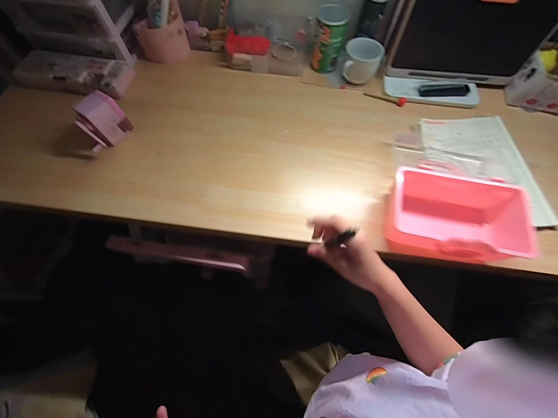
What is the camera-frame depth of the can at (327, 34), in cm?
53.0
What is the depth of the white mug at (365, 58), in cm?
52.5
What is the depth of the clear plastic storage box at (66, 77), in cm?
54.7
